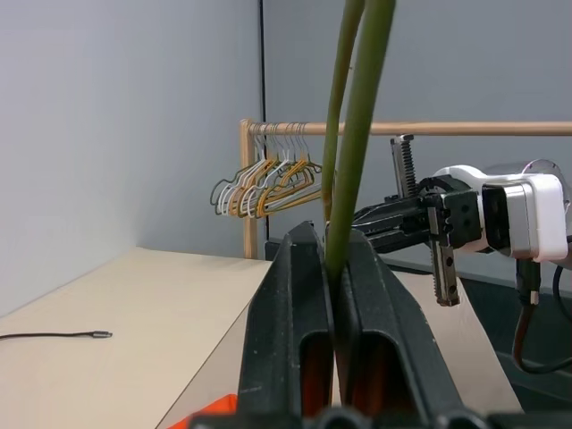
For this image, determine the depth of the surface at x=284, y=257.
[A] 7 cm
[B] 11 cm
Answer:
[A]
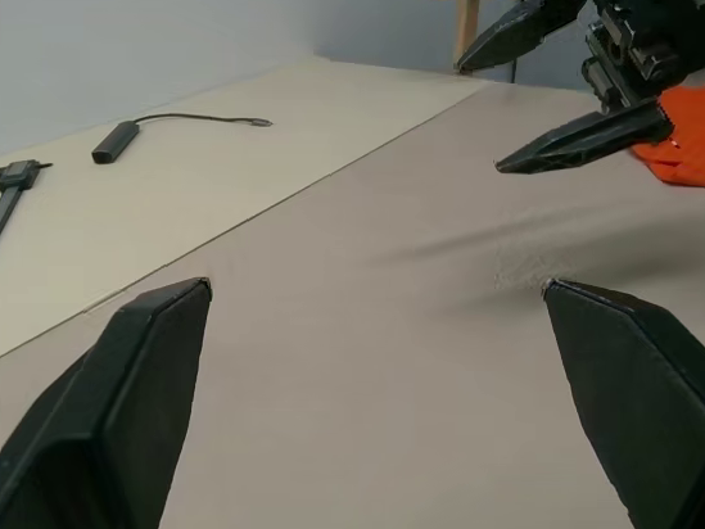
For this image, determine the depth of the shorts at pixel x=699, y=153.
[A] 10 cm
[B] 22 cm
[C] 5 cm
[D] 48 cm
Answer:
[D]
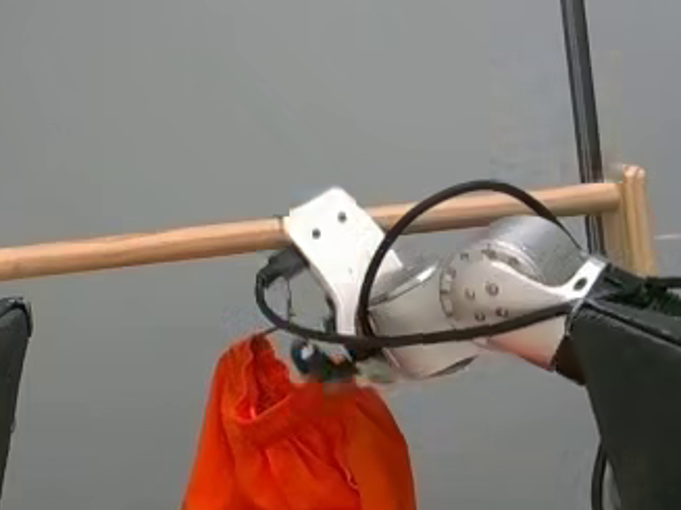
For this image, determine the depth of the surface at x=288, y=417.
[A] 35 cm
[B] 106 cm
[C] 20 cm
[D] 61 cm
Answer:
[D]
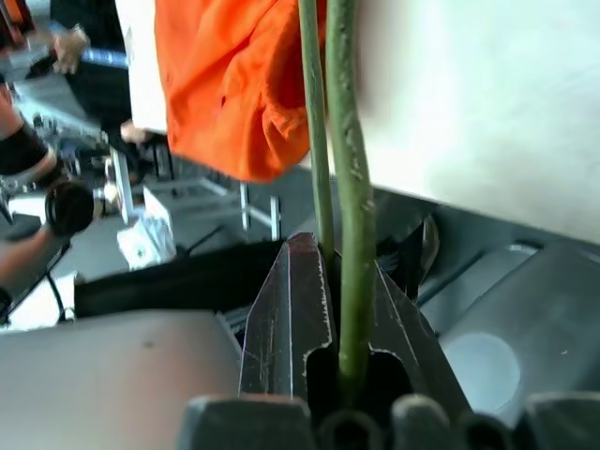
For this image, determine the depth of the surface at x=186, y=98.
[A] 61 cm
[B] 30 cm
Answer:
[B]
